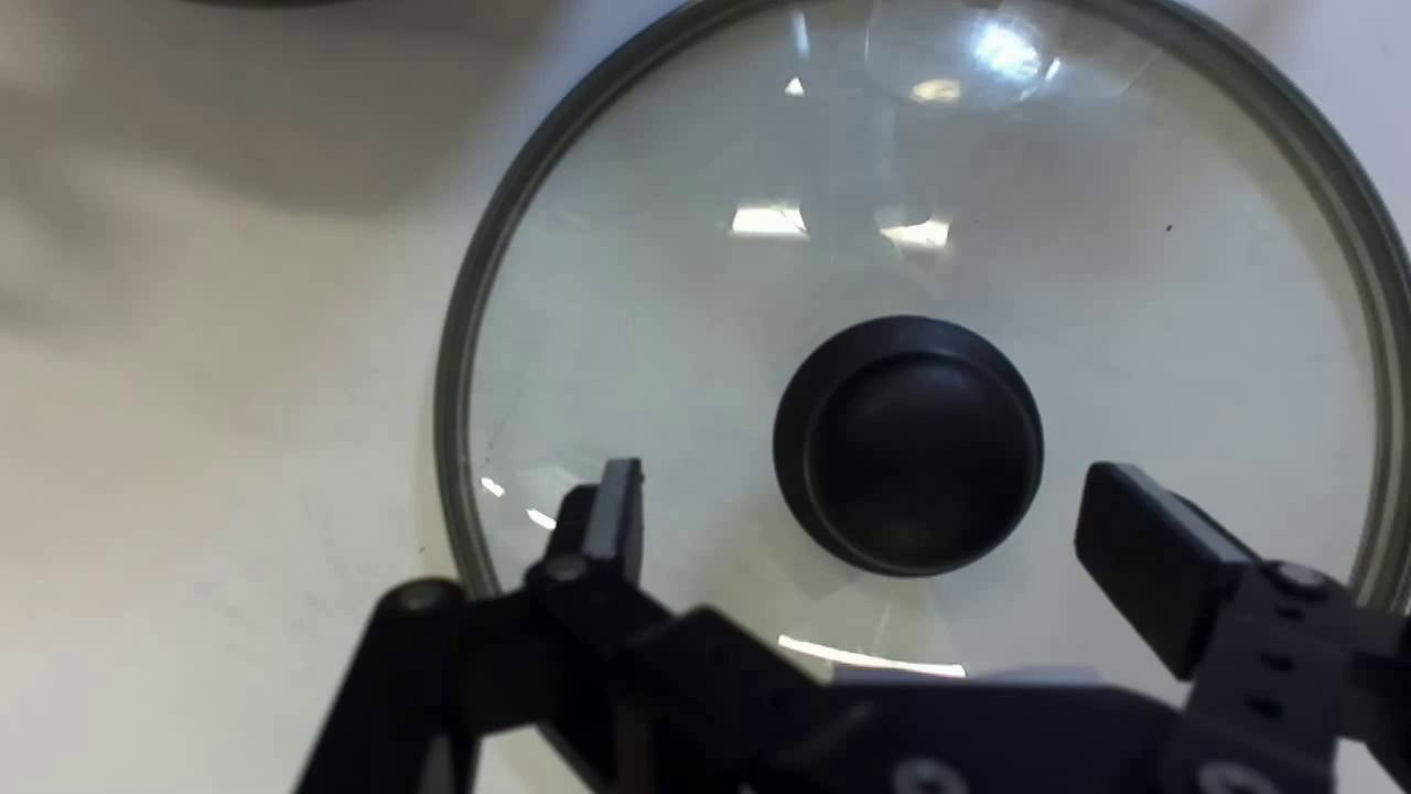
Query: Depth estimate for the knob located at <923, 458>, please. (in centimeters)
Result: About 17.6 centimeters
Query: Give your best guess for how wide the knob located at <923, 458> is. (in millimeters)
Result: About 61 millimeters
